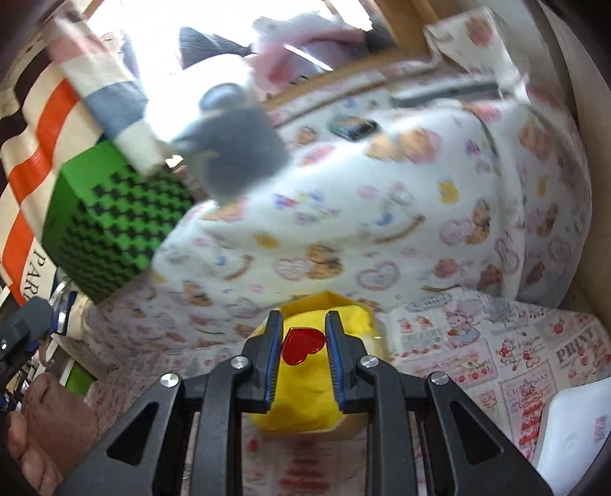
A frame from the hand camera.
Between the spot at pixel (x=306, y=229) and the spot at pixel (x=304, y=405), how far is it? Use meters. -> 0.114 m
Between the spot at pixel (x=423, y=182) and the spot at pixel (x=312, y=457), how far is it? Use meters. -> 0.202 m
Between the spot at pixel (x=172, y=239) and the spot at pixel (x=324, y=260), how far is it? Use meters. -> 0.135 m
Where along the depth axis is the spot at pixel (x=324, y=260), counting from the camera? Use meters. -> 0.178 m
